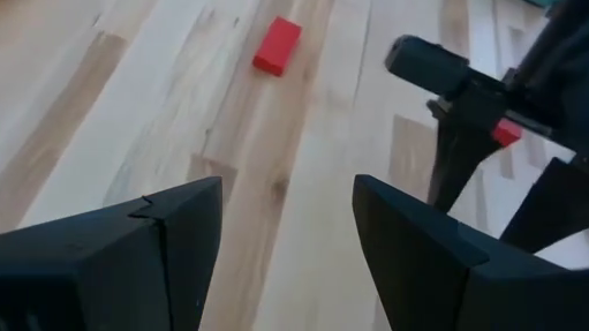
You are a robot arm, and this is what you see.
Input: How far must I push the gripper forward so the fingertips line up with the red block at <279, 45>? [cm] Leave out the unit.
Output: 27.3
Input: In the gripper's frame of reference, is the red block at <279, 45> up or down from the jaws' axis, and how much? [cm] Leave out the unit. Positive means down.
Output: -0.7
